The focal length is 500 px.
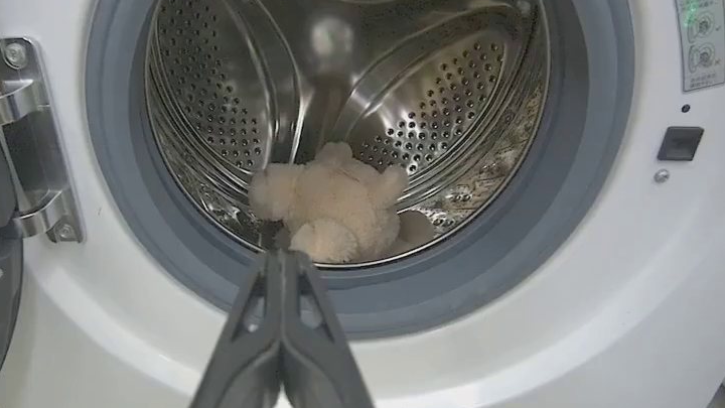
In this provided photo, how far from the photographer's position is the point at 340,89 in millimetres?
546

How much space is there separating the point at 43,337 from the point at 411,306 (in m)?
0.291

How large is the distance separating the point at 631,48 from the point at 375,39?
0.878 feet

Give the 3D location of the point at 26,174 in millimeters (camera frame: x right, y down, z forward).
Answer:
(-225, -20, 302)

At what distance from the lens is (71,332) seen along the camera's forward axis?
350 millimetres

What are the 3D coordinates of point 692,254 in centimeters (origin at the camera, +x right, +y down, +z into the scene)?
(22.0, 3.5, 35.8)

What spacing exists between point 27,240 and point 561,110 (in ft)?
1.259

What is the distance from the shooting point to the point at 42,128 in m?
0.293

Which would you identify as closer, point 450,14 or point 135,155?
point 135,155

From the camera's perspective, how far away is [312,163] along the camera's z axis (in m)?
0.552

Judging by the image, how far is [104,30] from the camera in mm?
277

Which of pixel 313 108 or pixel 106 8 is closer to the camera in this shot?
pixel 106 8

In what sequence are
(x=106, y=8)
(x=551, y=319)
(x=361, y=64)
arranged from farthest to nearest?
1. (x=361, y=64)
2. (x=551, y=319)
3. (x=106, y=8)

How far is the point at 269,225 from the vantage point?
0.543 meters

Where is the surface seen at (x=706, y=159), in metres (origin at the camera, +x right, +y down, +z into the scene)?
(0.217, -0.027, 0.344)

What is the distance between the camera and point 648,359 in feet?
1.295

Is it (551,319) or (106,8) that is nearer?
(106,8)

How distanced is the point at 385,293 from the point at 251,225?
17.9 centimetres

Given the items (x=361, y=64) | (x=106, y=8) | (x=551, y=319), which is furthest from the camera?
(x=361, y=64)

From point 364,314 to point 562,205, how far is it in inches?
6.35

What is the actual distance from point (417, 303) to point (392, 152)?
0.718ft

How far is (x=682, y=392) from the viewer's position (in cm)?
41.4

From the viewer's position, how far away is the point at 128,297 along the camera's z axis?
0.364m
